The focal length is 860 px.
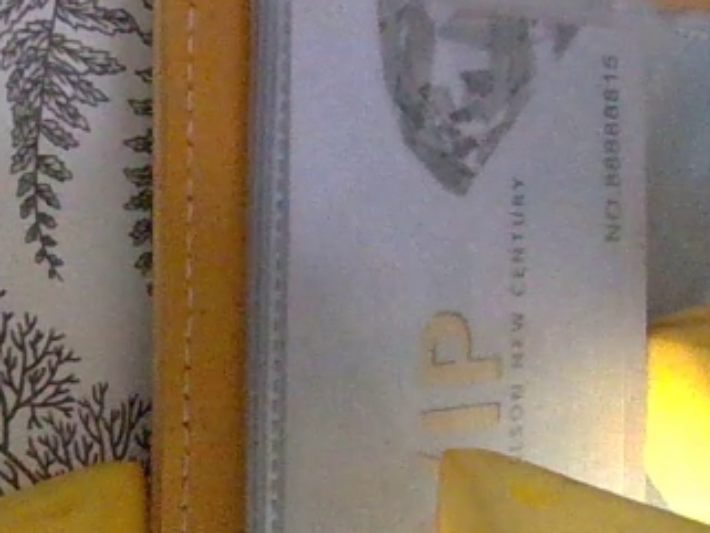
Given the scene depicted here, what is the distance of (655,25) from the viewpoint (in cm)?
12.3

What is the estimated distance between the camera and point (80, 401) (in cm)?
9.2

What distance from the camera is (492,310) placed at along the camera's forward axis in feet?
0.354

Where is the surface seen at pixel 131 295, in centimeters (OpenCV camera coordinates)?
(-2.5, 0.3, 9.5)

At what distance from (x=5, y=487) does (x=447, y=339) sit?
0.169 feet

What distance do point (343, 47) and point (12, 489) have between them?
0.059 meters

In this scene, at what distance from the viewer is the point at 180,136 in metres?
0.090

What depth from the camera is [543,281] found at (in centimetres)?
11.2

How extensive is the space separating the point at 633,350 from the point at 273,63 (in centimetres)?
6.4

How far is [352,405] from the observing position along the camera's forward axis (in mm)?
98

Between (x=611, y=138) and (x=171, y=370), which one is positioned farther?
(x=611, y=138)

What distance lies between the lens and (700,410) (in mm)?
116

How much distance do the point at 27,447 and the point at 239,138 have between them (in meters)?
0.040

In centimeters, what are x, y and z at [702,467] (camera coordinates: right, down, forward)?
(4.4, 2.5, 11.6)

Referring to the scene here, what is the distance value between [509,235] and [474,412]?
0.072 feet

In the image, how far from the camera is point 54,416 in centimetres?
9.1

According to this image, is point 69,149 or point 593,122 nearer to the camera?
point 69,149

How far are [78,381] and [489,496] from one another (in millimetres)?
44

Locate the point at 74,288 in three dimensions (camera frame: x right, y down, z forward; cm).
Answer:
(-3.0, 0.2, 9.1)

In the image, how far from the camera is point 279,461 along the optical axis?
94 millimetres

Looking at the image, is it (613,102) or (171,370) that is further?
(613,102)
